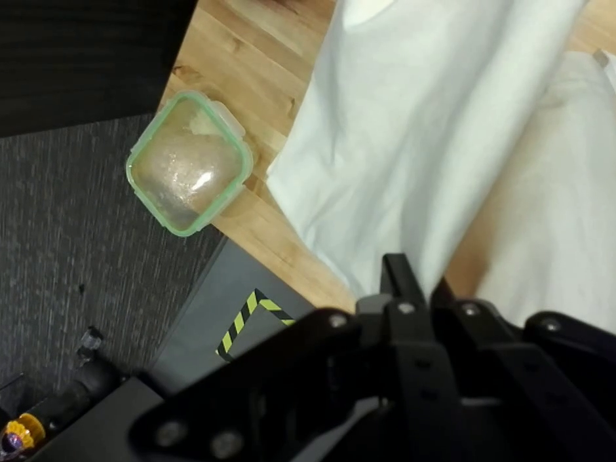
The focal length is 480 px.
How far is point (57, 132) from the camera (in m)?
2.233
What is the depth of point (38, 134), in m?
2.285
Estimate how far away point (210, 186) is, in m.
0.734
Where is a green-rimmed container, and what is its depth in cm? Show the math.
Location: (189, 161)
Edge pixels: (150, 122), (230, 202)
Apparent size = √((230 - 150)² + (202 - 122)²) = 113 px
Physical size ≈ 16.0 cm
Depth = focal length × physical size / apparent size = 480 × 16.0 / 113 = 68.0 cm
